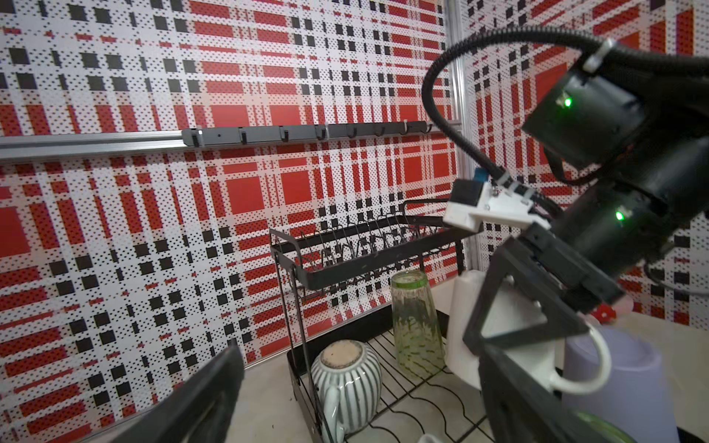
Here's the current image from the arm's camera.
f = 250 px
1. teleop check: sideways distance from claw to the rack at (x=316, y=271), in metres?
Left 0.040 metres.
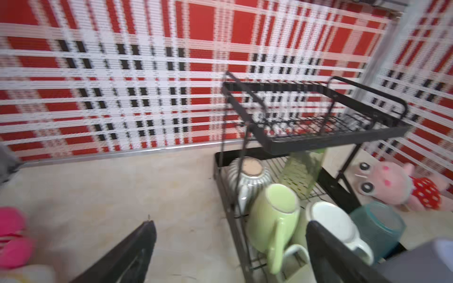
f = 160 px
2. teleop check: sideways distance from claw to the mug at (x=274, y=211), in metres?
Right 0.071 metres.
